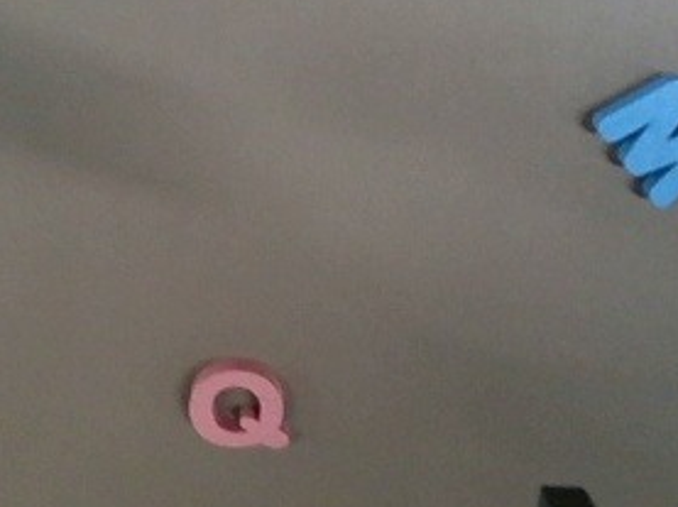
**Which way must the pink letter located at (253,424) move to reach the blue zigzag letter located at (666,148), left or right?**
Right.

**Quick one: in the image, is the blue zigzag letter located at (666,148) down or up from the pink letter located at (253,424)?**
Up.

**Is the pink letter located at (253,424) over 0.08m wide? Write 1 for yes and 0 for no.**
0

